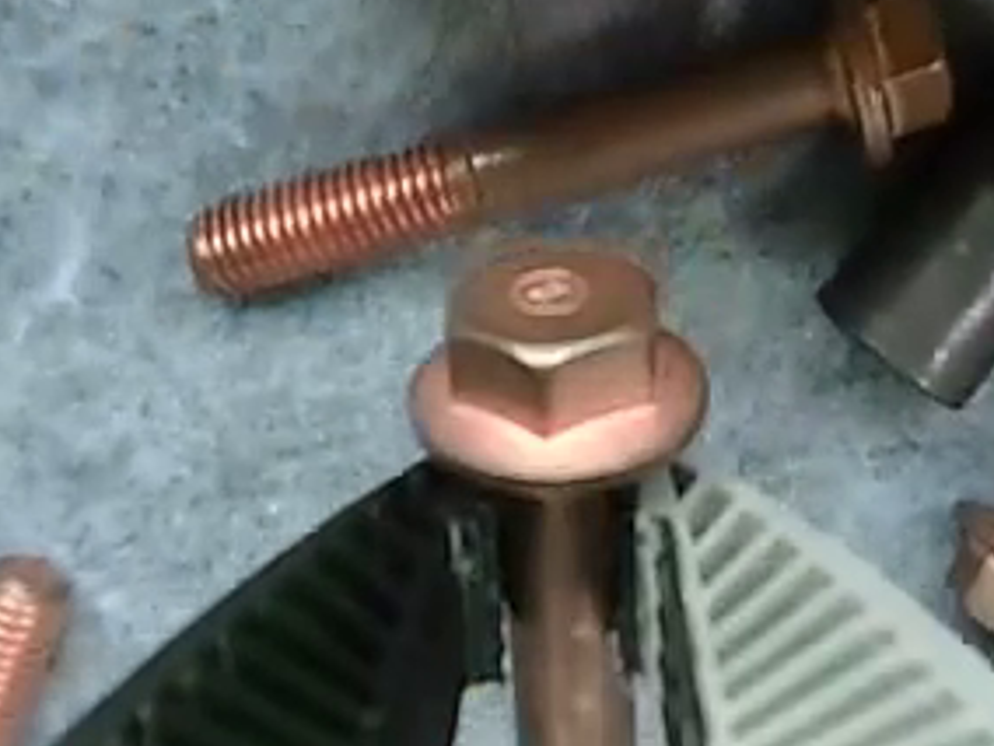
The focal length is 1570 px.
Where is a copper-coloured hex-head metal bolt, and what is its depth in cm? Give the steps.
Position in the image: (873, 75)
Opposite edges: (209, 289), (943, 54)
Span in pixels = √((943 - 209)² + (289 - 54)²) = 771 px
True span ≈ 7.5 cm
Distance = focal length · true span / span in pixels = 1570 · 7.5 / 771 = 15.3 cm
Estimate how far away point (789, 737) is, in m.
0.095
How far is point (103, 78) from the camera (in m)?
0.158
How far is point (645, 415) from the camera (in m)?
0.114
